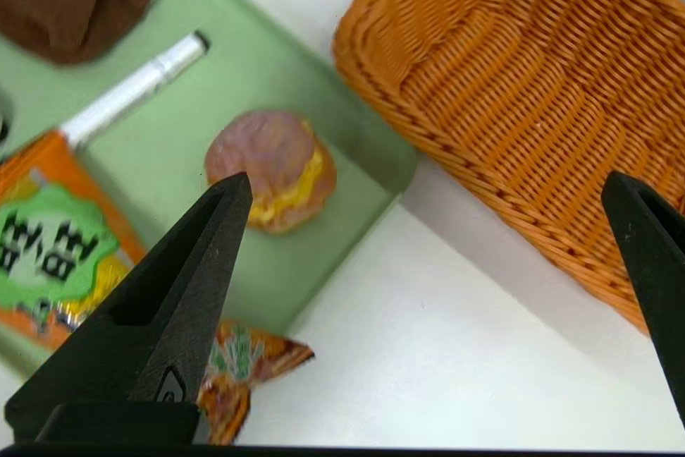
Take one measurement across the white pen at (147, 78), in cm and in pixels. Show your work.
Real size ~ 10.8 cm
Opposite edges: (66, 138), (204, 38)
Size in pixels = sqrt((204 - 66)**2 + (138 - 38)**2) = 170 px
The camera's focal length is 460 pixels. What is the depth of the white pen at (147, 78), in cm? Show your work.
Distance = focal length * real size / size in pixels = 460 * 10.8 / 170 = 29.2 cm
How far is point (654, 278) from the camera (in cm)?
9.4
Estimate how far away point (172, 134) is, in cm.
30.6
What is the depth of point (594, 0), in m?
0.32
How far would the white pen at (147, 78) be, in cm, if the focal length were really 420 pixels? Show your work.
Distance = focal length * real size / size in pixels = 420 * 10.8 / 170 = 26.7 cm
